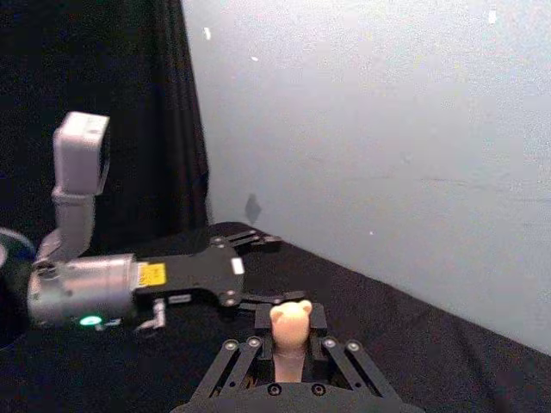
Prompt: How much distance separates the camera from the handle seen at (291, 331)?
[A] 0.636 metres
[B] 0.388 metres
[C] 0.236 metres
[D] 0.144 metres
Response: [D] 0.144 metres

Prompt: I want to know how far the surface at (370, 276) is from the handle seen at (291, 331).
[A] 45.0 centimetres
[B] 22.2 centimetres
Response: [A] 45.0 centimetres

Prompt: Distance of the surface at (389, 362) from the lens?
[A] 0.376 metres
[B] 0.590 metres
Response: [A] 0.376 metres

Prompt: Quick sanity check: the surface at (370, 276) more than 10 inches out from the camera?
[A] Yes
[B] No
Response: [A] Yes

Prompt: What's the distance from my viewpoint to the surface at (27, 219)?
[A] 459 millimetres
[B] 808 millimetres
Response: [B] 808 millimetres

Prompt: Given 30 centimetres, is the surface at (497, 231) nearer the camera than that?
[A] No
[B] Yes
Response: [A] No

